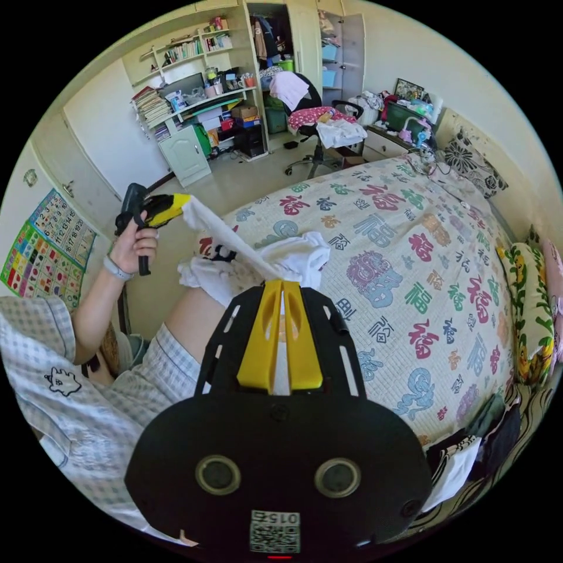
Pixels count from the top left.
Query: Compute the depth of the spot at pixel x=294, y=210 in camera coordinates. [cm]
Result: Maybe 62.9 cm.
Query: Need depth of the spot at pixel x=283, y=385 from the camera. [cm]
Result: The camera is 39.9 cm from the spot at pixel x=283, y=385.
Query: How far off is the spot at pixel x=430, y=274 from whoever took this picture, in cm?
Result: Somewhere near 47.4 cm.
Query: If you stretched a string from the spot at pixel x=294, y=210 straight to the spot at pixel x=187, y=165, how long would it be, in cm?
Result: My estimate is 174.3 cm.
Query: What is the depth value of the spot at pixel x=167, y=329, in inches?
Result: It's roughly 13.4 in from the lens.
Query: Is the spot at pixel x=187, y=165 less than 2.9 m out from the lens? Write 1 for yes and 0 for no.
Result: 1
